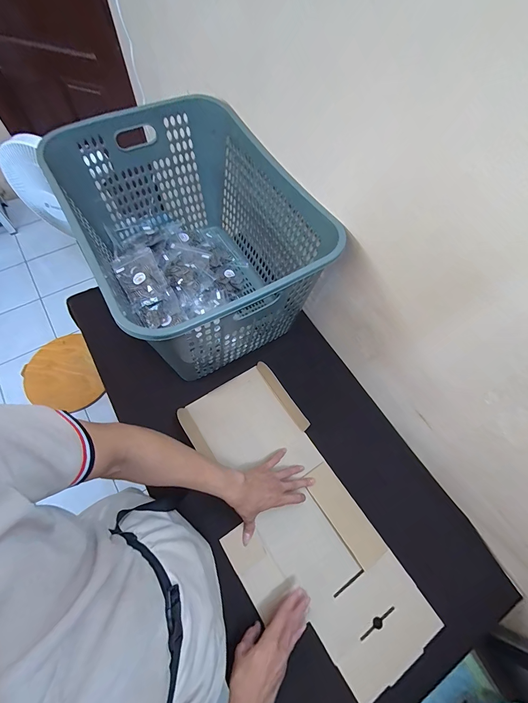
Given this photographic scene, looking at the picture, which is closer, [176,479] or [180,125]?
[176,479]

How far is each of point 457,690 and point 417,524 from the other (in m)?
0.460

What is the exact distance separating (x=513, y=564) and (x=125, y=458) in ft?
2.404

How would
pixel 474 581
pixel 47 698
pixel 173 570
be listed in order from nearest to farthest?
pixel 47 698
pixel 173 570
pixel 474 581

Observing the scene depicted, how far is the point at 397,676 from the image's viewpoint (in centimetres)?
55.9

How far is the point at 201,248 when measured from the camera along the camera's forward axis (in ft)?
3.014

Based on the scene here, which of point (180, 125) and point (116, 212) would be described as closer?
point (180, 125)

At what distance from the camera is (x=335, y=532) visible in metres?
0.666

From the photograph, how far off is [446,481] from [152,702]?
23.58 inches

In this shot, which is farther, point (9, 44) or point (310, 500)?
point (9, 44)

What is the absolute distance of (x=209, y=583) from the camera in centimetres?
51.2

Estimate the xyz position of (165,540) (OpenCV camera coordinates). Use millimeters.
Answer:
(-144, 275, 465)

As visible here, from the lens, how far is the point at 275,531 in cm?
65.3

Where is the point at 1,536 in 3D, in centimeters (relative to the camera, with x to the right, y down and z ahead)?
(-17.9, 12.6, 21.8)

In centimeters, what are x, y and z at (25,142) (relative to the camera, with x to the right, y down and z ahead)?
(-63.2, -55.2, 84.5)

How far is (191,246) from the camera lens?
0.899 m

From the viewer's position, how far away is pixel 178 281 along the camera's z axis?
78.3 centimetres

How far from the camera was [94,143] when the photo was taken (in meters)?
0.696

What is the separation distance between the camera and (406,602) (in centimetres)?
60.6

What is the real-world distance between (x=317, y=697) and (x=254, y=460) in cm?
40.0

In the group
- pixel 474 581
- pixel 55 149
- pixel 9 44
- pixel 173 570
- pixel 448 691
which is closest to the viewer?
pixel 173 570

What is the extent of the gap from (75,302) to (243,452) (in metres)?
0.612

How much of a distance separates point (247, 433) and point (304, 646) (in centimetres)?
39.8
